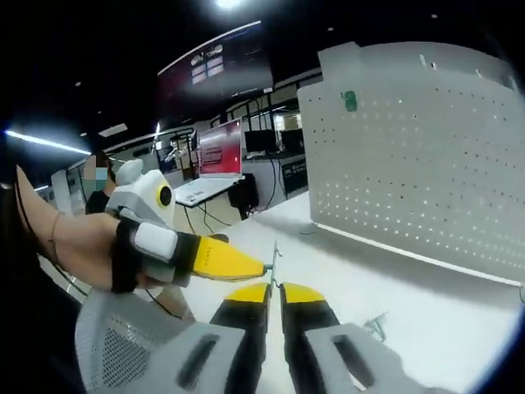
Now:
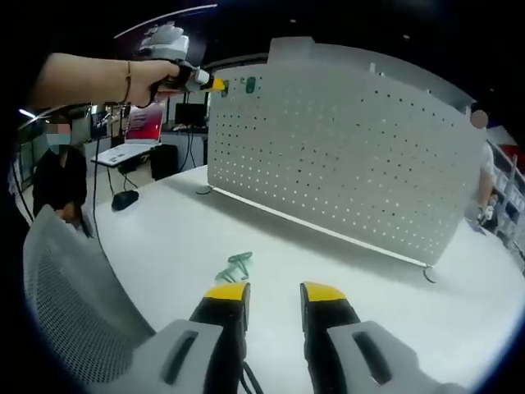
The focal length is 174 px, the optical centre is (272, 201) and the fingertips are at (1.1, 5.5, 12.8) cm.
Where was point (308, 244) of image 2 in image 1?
[427, 283]
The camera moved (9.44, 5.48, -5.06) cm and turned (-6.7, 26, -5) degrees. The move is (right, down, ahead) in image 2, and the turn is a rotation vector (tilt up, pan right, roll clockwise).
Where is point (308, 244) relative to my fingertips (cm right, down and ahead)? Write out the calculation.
Match in image 1: (427, 283)
Lens distortion: too large to triangulate
Estimated depth ≈ 35.9 cm
Right of the camera ≈ 7.5 cm
Down from the camera ≈ 9.2 cm
Offset = (right, down, depth) - fingertips = (7.5, 9.2, 35.9) - (1.1, 5.5, 12.8) = (6.4, 3.7, 23.1) cm
If I closed now, would that point be between the fingertips? no
